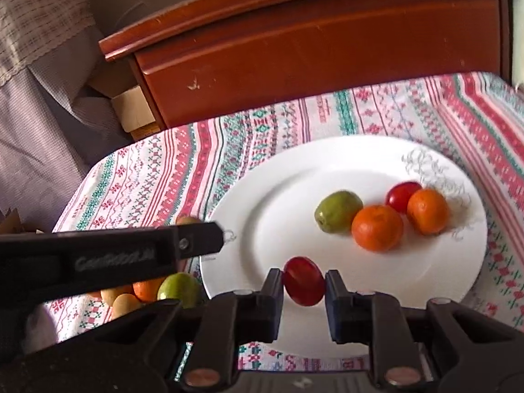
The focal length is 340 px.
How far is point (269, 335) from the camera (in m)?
0.094
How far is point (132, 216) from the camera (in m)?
0.328
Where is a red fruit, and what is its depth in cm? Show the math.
Position in the image: (304, 281)
Opposite edges: (295, 257), (312, 305)
Size in the image = sqrt((312 - 295)^2 + (305 - 257)^2) = 51 px
True size ≈ 2.2 cm
Distance = focal length * true size / size in the image = 340 * 2.2 / 51 = 14.7 cm
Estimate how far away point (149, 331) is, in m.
0.071
